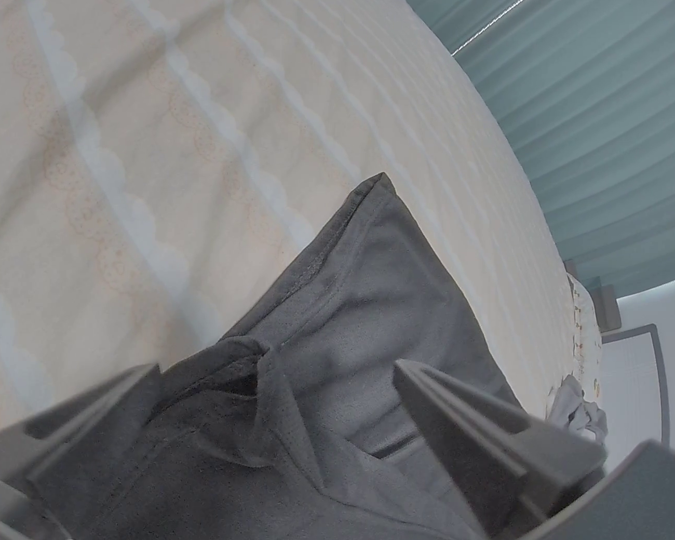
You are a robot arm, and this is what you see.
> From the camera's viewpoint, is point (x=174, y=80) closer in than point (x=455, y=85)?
yes
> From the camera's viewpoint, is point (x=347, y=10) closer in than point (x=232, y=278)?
no
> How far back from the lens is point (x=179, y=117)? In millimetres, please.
120 mm
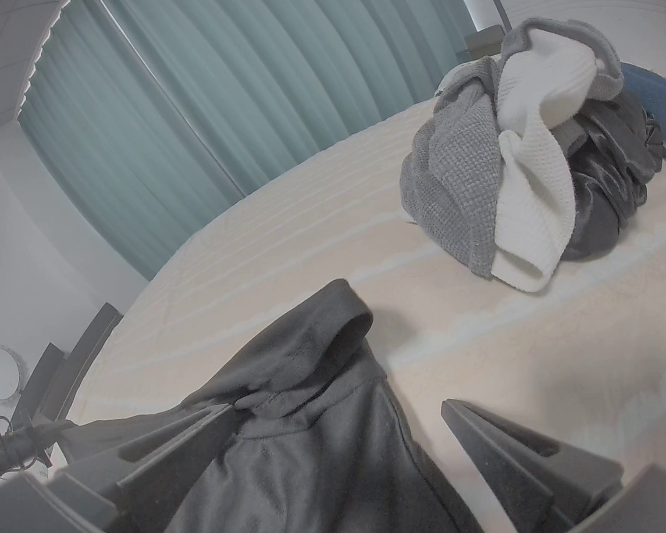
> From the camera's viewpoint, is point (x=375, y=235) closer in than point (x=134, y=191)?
yes
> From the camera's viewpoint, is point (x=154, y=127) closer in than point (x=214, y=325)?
no
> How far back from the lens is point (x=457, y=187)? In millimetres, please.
115 mm
